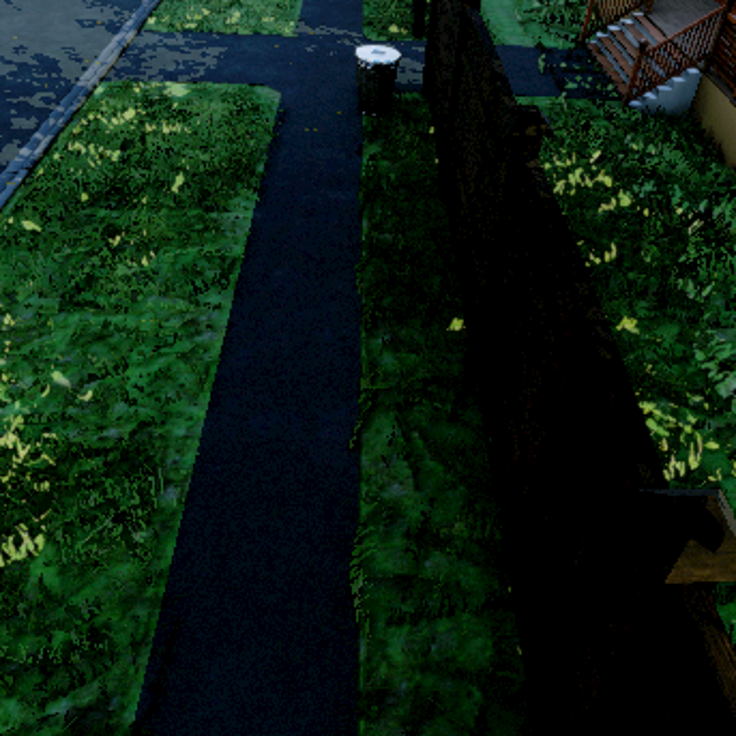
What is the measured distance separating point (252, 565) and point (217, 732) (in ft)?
3.22

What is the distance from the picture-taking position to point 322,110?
9925mm

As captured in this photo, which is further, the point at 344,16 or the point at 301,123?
the point at 344,16

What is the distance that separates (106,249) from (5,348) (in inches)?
60.3

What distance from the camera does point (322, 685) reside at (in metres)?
4.57

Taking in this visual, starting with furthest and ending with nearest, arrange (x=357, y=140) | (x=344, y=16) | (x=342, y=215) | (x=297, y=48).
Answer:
(x=344, y=16), (x=297, y=48), (x=357, y=140), (x=342, y=215)

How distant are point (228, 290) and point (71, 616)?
3207 millimetres

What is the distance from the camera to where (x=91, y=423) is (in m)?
5.90

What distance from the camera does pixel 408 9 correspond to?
13.4 m

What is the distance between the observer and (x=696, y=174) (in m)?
8.72

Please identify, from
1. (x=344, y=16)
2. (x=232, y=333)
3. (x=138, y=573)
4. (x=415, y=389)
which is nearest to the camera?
(x=138, y=573)

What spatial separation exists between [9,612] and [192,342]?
8.14ft

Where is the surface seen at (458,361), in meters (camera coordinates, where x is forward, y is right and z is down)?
(6.38, 0.85, -0.10)

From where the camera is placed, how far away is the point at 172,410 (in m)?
5.98

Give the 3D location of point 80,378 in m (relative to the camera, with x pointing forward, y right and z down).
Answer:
(6.23, -2.42, 0.03)

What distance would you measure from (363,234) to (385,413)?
8.58ft

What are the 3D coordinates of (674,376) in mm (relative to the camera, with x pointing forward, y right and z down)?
(6277, 2882, 59)

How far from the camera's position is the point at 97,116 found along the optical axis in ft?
31.6

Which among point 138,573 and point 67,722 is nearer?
point 67,722

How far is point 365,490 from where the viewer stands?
5.51 m

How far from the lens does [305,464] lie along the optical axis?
564 centimetres

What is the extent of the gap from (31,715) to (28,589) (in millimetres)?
785

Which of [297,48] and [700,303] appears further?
[297,48]
